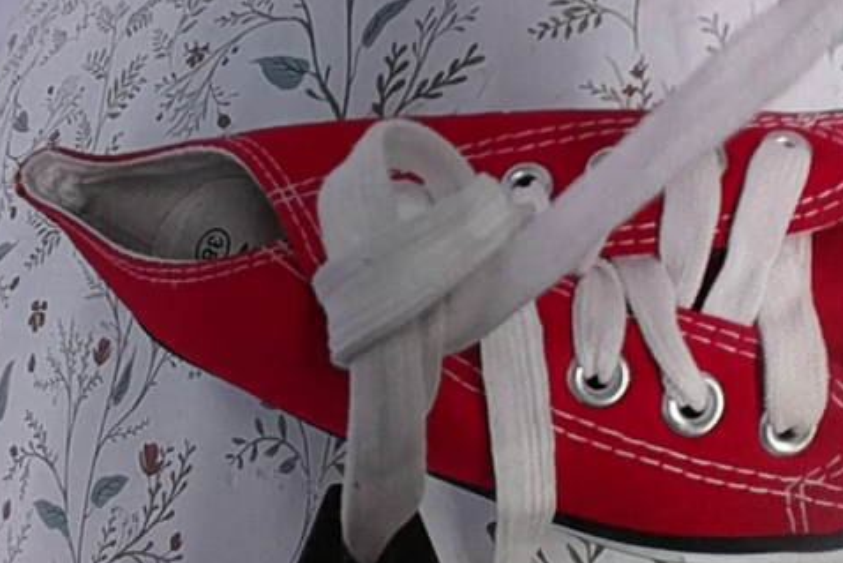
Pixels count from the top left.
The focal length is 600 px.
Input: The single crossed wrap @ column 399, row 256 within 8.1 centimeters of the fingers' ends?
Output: yes
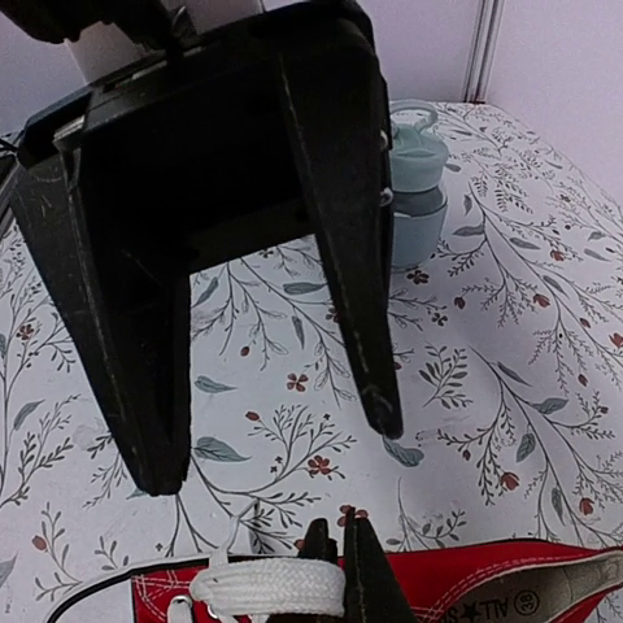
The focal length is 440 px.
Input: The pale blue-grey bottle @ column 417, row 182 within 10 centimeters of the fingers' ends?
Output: no
